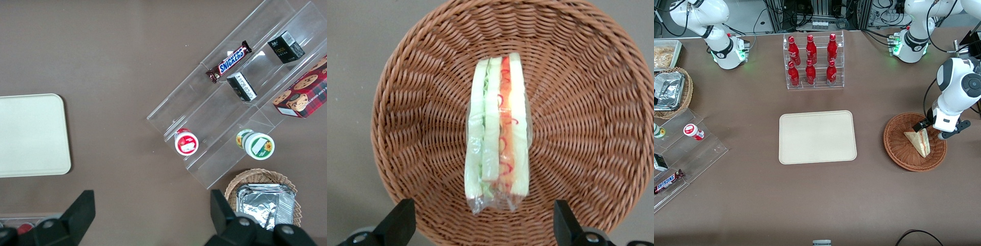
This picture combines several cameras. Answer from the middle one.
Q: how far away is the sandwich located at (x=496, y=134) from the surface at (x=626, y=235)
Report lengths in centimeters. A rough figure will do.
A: They're about 25 centimeters apart.
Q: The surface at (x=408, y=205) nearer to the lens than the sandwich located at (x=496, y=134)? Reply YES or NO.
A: YES
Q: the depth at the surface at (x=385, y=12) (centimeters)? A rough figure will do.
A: That's 28 centimeters.
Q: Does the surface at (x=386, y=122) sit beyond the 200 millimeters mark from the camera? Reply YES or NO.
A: YES
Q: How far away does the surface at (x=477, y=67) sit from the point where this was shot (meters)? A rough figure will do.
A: Somewhere near 0.24 meters.
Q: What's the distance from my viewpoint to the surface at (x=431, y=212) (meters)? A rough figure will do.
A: Depth: 0.27 meters.
